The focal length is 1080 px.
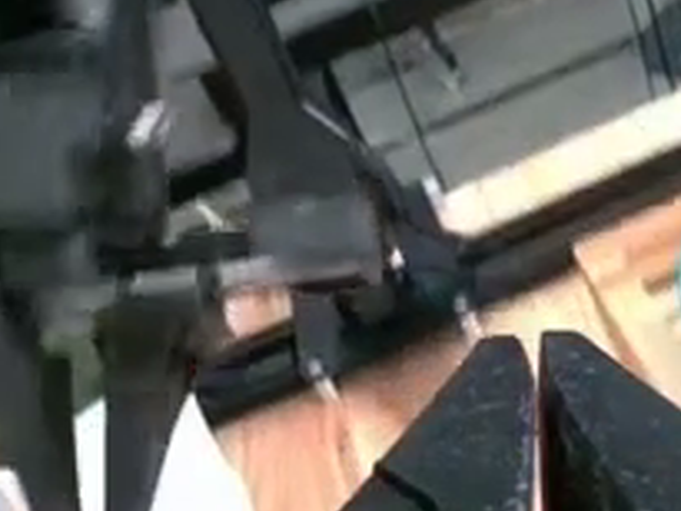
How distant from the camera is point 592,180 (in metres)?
0.797

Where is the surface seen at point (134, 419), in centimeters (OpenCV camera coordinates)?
(-5.7, 4.6, 31.3)

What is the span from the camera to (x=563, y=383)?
8.9 centimetres

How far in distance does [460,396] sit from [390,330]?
667 millimetres

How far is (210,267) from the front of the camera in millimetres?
312

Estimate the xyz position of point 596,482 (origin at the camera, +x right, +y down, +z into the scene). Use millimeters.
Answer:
(18, 16, 77)

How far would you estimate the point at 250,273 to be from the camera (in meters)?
0.313

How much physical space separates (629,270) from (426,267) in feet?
1.124

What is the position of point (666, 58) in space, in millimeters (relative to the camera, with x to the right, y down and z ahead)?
(905, -548, 2890)

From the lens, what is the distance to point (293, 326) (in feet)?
2.610

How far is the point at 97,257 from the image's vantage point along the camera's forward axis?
0.298 m

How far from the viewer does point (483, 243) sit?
0.793 metres

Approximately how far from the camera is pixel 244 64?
64.6cm

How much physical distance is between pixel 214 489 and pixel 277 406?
0.121 meters

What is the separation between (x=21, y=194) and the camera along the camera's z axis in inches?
10.77

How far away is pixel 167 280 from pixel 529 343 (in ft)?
1.393

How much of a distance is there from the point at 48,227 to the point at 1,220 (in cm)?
1.1
